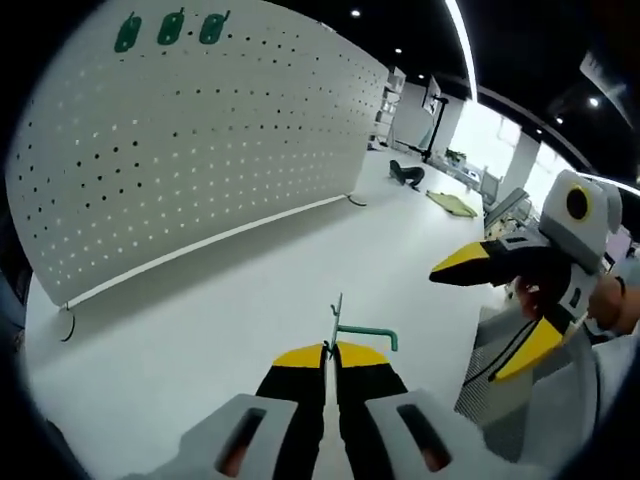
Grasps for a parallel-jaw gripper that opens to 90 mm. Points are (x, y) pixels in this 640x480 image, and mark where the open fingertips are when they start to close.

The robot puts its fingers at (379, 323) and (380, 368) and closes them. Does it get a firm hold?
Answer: Yes

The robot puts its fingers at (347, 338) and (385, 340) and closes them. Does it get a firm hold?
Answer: No

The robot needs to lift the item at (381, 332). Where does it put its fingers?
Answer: [[355, 318], [393, 359]]

